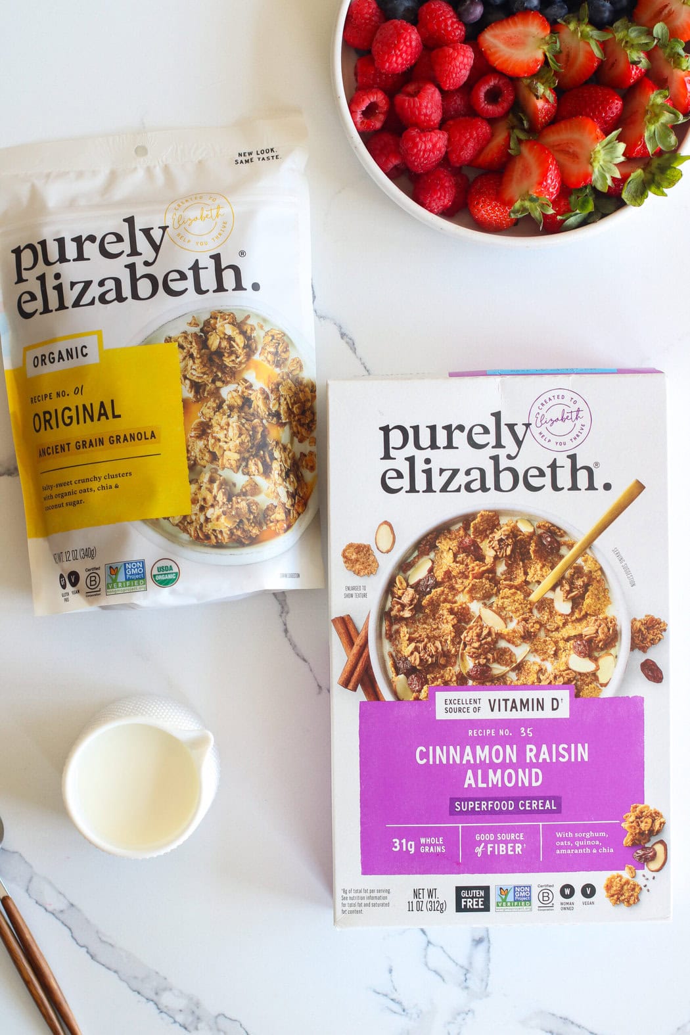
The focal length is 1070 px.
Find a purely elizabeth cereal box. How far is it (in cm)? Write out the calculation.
Location: (497, 648)
Edge pixels: (497, 374), (502, 921)
Span in the image = √((502 - 497)² + (921 - 374)²) = 547 px
Real span ≈ 26.9 cm
Distance from the camera = focal length × real span / span in the image = 1070 × 26.9 / 547 = 52.6 cm
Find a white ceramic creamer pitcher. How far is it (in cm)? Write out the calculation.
Location: (140, 777)
Edge pixels: (97, 846), (184, 707)
Span in the image = √((184 - 97)² + (846 - 707)²) = 164 px
Real span ≈ 8.3 cm
Distance from the camera = focal length × real span / span in the image = 1070 × 8.3 / 164 = 54.2 cm
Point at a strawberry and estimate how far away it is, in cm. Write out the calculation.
Location: (583, 151)
Edge pixels: (546, 126), (616, 175)
Span in the image = √((616 - 546)² + (175 - 126)²) = 85 px
Real span ≈ 4.1 cm
Distance from the camera = focal length × real span / span in the image = 1070 × 4.1 / 85 = 51.6 cm
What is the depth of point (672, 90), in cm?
51.4
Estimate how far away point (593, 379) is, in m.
0.519
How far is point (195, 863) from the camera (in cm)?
56.5
